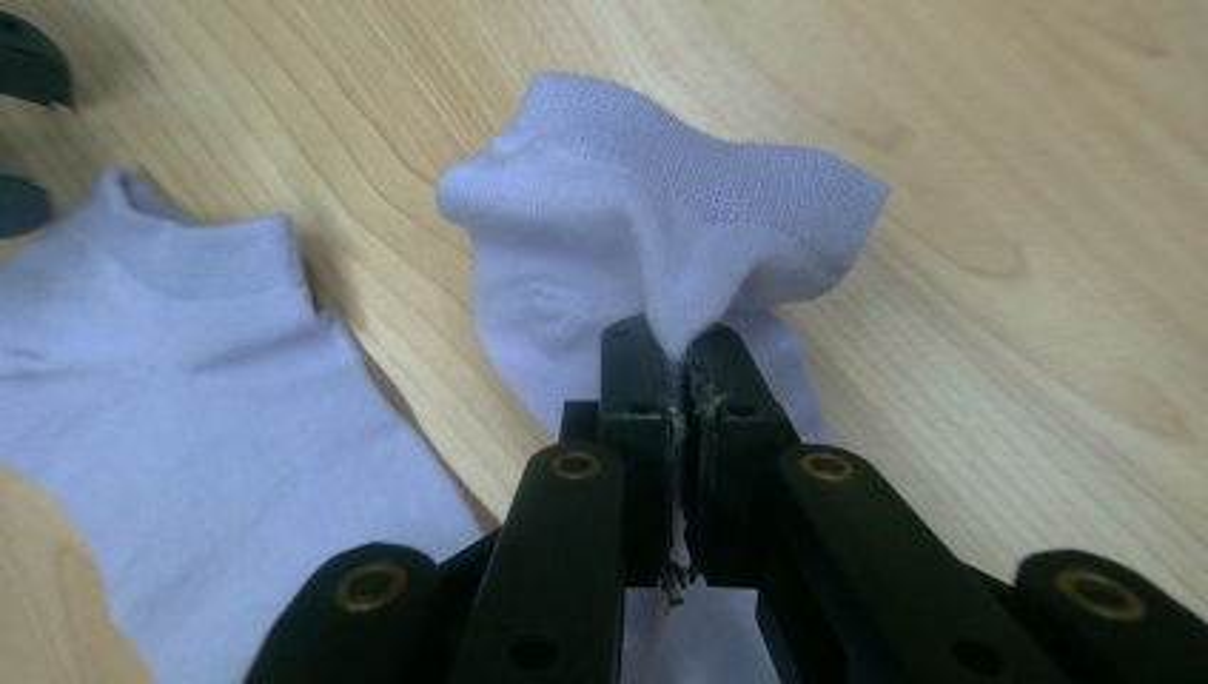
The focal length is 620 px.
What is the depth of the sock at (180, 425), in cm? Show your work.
Physical span: about 8.3 cm
Edges: (61, 502), (340, 325)
Span in the image = sqrt((340 - 61)^2 + (502 - 325)^2) = 330 px
Distance = focal length * physical span / span in the image = 620 * 8.3 / 330 = 15.6 cm
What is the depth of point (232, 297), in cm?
14.5
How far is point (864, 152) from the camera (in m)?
0.15
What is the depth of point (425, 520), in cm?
14.5
